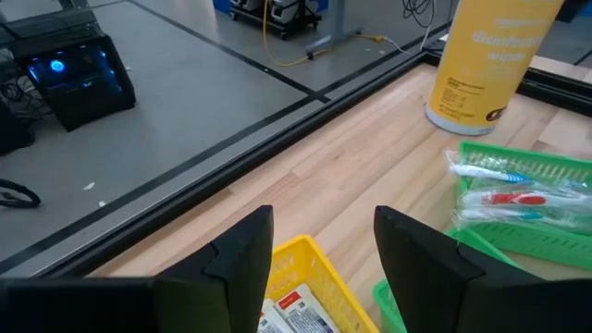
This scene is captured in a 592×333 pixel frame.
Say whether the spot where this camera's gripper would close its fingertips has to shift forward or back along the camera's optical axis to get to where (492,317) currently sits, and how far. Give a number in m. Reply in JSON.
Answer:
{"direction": "back", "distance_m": 0.059}

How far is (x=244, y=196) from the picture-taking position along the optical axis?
37.4 centimetres

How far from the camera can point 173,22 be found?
3279mm

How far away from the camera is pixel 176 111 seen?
2.031 metres

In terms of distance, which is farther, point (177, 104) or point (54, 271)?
point (177, 104)

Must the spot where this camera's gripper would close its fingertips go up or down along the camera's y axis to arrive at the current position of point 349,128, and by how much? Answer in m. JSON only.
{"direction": "up", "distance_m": 0.083}

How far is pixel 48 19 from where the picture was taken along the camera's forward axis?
1.691 metres

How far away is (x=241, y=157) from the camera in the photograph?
1.310 feet

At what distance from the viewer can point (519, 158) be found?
33.2 centimetres

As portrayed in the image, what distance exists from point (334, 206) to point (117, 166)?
1.682m

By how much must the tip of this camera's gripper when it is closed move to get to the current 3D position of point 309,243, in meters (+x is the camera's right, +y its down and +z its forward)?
(-0.001, 0.045, 0.149)

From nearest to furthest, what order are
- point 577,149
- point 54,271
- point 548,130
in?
point 54,271 → point 577,149 → point 548,130

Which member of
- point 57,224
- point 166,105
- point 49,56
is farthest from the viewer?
point 166,105

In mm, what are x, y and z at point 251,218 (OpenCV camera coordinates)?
(-15, 16, 95)

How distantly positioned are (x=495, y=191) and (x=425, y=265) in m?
0.248

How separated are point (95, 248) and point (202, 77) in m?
2.283

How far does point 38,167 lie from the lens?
65.46 inches

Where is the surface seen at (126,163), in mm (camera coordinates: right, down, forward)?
(-970, -34, 1676)

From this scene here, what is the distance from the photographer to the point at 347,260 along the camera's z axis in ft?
1.010

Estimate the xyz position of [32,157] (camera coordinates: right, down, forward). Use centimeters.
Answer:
(-154.3, -6.7, 172.0)

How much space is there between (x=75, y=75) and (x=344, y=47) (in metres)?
2.053

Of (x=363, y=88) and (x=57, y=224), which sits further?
(x=57, y=224)

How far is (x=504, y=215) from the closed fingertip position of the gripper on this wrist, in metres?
0.231

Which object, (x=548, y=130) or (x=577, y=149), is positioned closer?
(x=577, y=149)

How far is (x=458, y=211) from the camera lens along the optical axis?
0.856 ft

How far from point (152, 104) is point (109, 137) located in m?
0.390

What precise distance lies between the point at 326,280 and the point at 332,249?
2.87 inches
